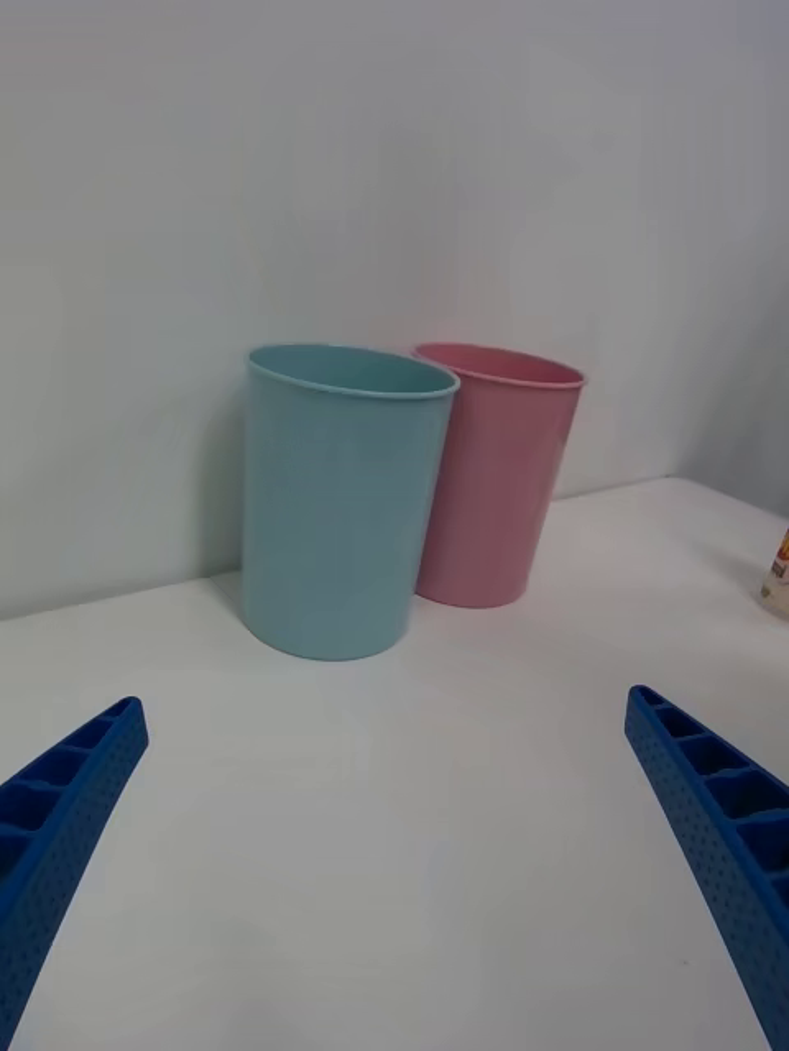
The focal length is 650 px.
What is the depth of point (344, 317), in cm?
58.3
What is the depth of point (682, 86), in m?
0.717
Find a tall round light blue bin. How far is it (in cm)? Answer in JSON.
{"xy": [337, 490], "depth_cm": 44.6}
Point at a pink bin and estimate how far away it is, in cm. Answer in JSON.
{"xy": [508, 432], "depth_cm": 54.1}
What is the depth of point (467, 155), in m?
0.593
